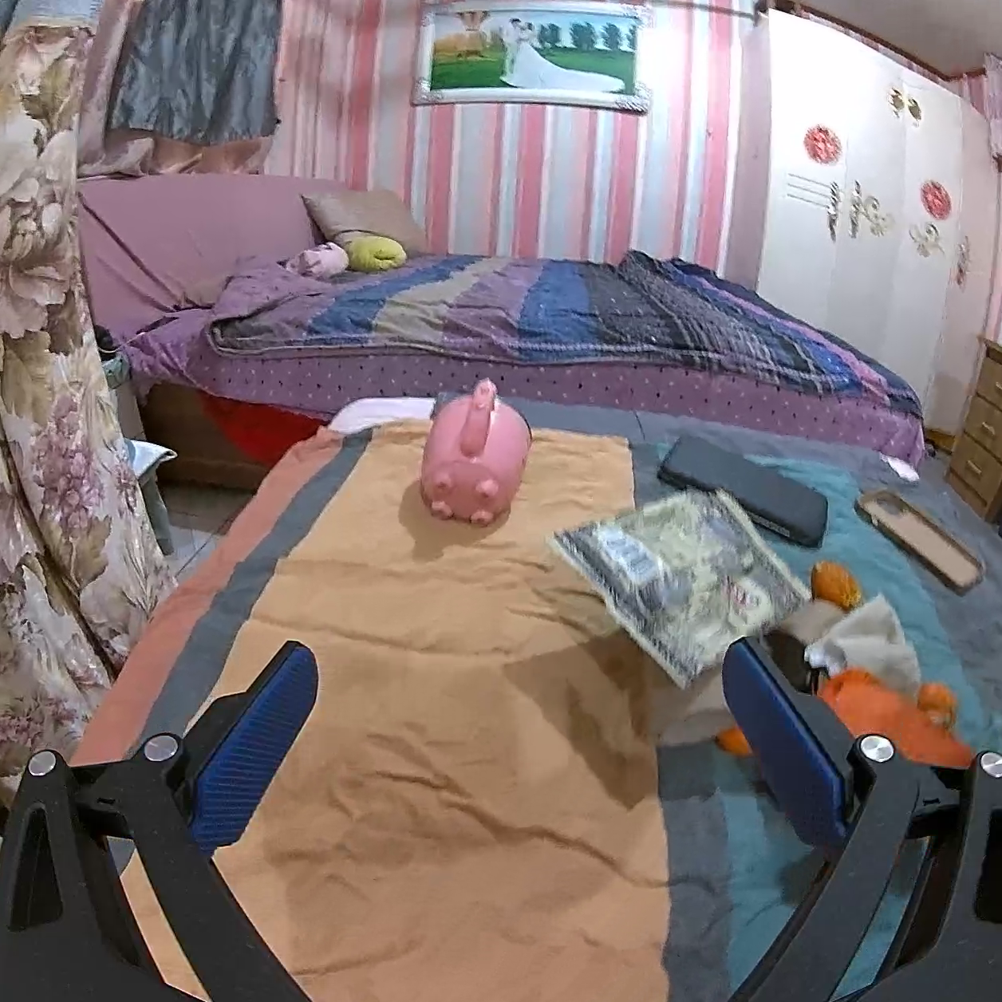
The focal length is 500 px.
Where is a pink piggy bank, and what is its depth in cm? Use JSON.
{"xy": [479, 440], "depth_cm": 31.9}
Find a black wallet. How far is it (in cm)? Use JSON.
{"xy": [780, 506], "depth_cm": 36.9}
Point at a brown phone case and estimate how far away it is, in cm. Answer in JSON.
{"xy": [900, 520], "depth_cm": 37.8}
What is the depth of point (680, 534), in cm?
25.3
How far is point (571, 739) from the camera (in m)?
0.207
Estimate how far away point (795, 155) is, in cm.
157.0
